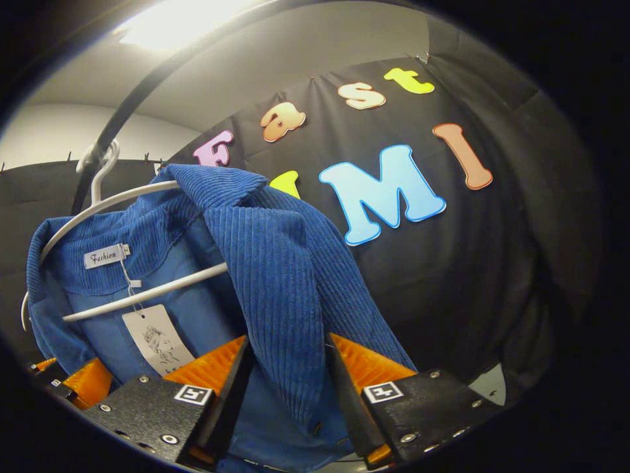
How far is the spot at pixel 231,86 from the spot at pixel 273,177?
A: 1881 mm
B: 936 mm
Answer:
A: 1881 mm
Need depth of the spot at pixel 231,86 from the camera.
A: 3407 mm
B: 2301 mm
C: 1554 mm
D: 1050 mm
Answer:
C: 1554 mm
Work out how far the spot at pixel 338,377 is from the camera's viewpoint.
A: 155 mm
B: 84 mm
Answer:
B: 84 mm
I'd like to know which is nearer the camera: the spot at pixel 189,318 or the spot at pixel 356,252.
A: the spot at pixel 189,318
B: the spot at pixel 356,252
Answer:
A: the spot at pixel 189,318
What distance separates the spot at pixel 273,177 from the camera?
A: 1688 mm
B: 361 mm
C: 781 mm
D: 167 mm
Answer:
C: 781 mm
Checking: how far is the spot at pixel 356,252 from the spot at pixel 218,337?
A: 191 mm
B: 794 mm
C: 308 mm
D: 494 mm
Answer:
D: 494 mm
